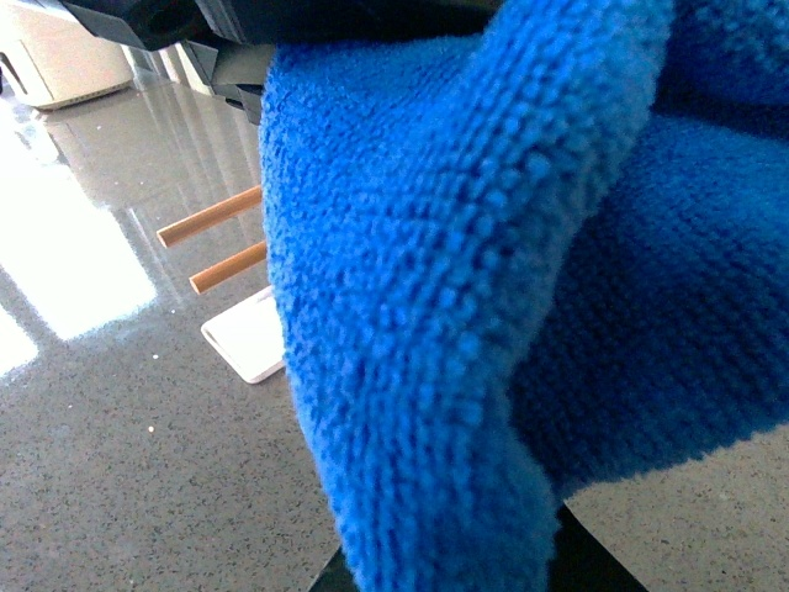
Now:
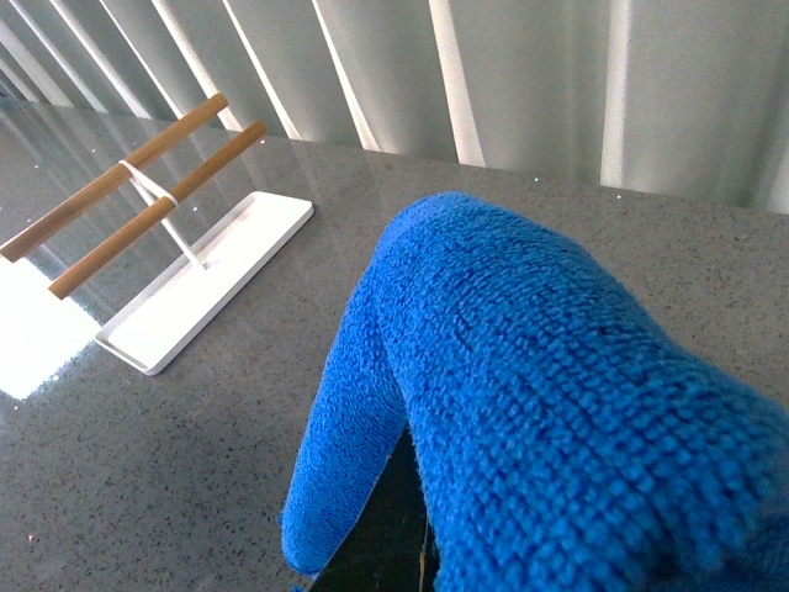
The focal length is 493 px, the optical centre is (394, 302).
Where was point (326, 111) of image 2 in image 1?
hidden
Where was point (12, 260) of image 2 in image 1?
[168, 244]
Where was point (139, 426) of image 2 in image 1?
[231, 432]
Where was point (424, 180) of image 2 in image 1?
hidden
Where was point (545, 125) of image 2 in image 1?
hidden
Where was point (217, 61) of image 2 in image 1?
hidden
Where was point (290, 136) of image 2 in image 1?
hidden
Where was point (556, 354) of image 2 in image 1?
moved
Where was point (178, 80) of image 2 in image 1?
hidden
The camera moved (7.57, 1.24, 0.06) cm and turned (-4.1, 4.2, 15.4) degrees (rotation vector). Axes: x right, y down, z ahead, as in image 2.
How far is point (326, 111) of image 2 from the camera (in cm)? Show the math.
In image 1: hidden, so can't triangulate
Depth ≈ 64.3 cm
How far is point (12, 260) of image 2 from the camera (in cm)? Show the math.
In image 1: (168, 244)
Lens distortion: small
Without the rotation = (168, 244) rotated by (4.1, -4.2, -15.4) degrees = (109, 276)
Parallax in x = 109 - 12 = 97 px
Pixels from centre = 109 - 394 = -285 px
Depth = (focal length × move right - pixels from centre × move ahead) / parallax = (493 × 7.57 - (-285) × 0.06) / 97 = (3732.01 - (-17.1)) / 97 = 3749.11 / 97 = 38.7 cm
